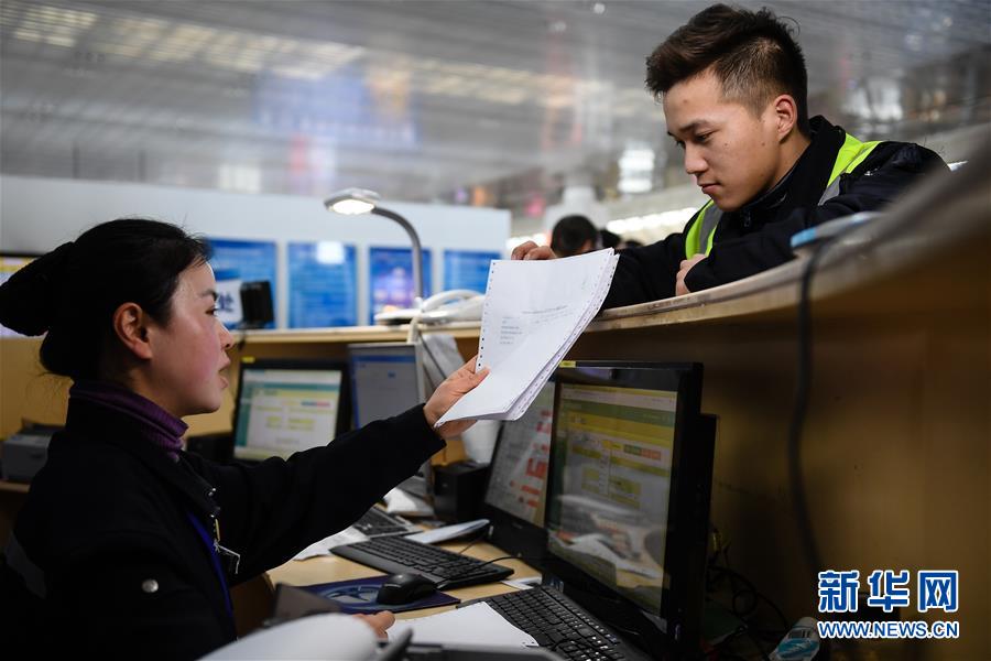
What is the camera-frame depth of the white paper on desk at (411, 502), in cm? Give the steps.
Opposite edges: (383, 497), (433, 512)
True size across the line of sight ~ 14.4 cm
Size in pixels = sqrt((433 - 383)**2 + (512 - 497)**2) = 52 px
Focal length ~ 810 px
Depth = focal length * true size / size in pixels = 810 * 14.4 / 52 = 224.3 cm
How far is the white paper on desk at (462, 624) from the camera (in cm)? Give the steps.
Opposite edges: (387, 632), (534, 638)
True size across the line of sight ~ 21.8 cm
Size in pixels = sqrt((534 - 387)**2 + (638 - 632)**2) = 147 px
Depth = focal length * true size / size in pixels = 810 * 21.8 / 147 = 120.1 cm
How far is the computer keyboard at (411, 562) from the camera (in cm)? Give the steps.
Opposite edges: (331, 549), (512, 574)
True size across the line of sight ~ 37.3 cm
Size in pixels = sqrt((512 - 331)**2 + (574 - 549)**2) = 183 px
Depth = focal length * true size / size in pixels = 810 * 37.3 / 183 = 165.1 cm
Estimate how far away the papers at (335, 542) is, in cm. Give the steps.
Opposite edges: (293, 559), (361, 532)
True size across the line of sight ~ 17.6 cm
Size in pixels = sqrt((361 - 293)**2 + (559 - 532)**2) = 73 px
Depth = focal length * true size / size in pixels = 810 * 17.6 / 73 = 195.3 cm
